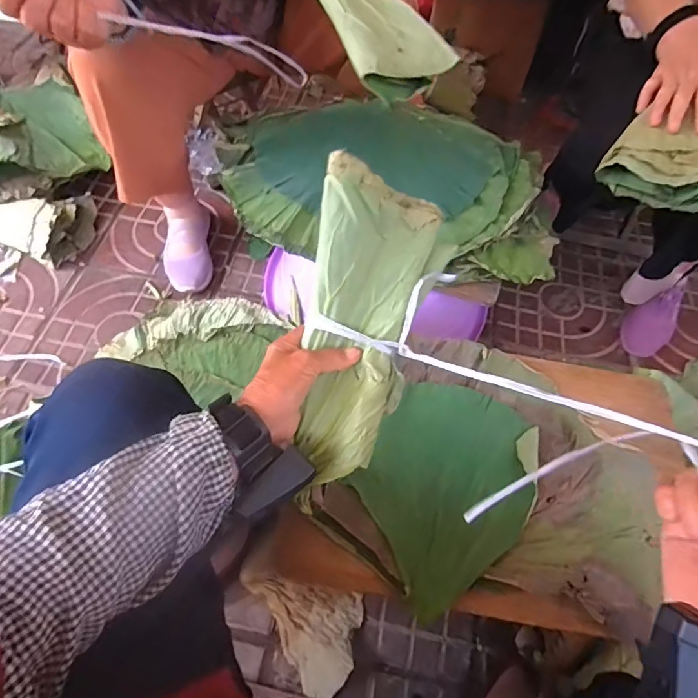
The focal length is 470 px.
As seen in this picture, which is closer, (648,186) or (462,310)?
(648,186)

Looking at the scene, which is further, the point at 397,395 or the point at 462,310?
the point at 462,310

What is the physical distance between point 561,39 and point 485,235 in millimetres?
984

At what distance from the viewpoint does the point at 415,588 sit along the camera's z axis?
0.498m

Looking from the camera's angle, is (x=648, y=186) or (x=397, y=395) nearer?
(x=397, y=395)

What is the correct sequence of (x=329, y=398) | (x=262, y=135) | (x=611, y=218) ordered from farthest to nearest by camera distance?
(x=611, y=218), (x=262, y=135), (x=329, y=398)

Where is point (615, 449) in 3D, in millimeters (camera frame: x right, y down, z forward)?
(321, 122, 567)

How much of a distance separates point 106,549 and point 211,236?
2.958 ft

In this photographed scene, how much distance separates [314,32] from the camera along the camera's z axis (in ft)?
2.999

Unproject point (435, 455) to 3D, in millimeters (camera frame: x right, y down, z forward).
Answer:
(109, 133, 587)

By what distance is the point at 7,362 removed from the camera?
911 millimetres

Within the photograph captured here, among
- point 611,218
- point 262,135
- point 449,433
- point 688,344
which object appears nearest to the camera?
point 449,433

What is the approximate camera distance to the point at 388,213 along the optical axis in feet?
1.565

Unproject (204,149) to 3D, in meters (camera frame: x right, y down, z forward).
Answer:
(-0.385, -0.530, 1.248)

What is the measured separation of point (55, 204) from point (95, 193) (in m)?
0.125

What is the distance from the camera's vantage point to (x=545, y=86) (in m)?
1.441

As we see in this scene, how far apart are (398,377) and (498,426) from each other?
21.7cm

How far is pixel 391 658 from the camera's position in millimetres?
708

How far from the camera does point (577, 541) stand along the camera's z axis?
0.529 m

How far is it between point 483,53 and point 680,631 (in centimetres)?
148.2

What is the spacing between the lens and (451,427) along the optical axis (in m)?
0.604

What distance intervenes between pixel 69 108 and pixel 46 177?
23.1 cm

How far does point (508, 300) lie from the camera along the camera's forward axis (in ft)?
3.531
